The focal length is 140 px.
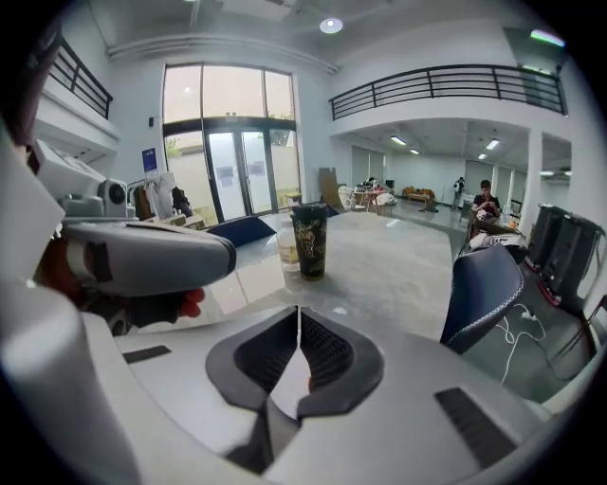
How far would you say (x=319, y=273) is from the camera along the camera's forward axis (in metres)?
0.352

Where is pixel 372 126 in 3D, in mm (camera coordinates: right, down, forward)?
(1887, -3046, 3028)

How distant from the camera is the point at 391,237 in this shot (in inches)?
21.76

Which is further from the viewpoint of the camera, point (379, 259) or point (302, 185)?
point (302, 185)

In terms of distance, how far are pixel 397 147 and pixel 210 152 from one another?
7.397 metres

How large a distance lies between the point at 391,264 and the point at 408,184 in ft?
28.367

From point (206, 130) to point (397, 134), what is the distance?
5.576m

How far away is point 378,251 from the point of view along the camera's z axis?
1.508 ft

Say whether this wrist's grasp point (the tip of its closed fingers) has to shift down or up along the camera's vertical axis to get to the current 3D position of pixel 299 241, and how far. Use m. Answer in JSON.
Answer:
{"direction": "up", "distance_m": 0.050}

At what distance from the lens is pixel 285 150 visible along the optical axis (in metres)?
3.837

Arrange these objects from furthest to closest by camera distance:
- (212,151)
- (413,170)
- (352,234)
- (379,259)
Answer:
(413,170), (212,151), (352,234), (379,259)

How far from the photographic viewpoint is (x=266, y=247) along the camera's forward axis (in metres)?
0.576

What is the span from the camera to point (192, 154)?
8.427ft

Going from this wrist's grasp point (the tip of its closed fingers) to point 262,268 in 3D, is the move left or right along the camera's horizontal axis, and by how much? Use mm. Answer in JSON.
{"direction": "left", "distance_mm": 119}

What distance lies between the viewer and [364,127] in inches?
125.56

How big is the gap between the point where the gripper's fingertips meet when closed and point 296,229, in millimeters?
218

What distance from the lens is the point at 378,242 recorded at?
20.60 inches

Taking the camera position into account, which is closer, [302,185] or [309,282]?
[309,282]

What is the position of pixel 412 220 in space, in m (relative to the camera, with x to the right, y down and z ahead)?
(2.961, -0.520, 3.286)

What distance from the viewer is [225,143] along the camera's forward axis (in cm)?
290.8

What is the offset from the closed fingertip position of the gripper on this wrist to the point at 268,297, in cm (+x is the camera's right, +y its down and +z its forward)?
(-7.2, 8.6, 21.6)

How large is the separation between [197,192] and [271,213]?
2.129 meters

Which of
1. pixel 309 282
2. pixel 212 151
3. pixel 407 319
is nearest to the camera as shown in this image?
pixel 407 319

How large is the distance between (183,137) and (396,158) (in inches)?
354.63

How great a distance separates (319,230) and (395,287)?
0.235 meters

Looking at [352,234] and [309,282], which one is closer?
[309,282]

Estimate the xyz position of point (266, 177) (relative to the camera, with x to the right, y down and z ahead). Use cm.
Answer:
(-102.5, -176.8, 383.1)
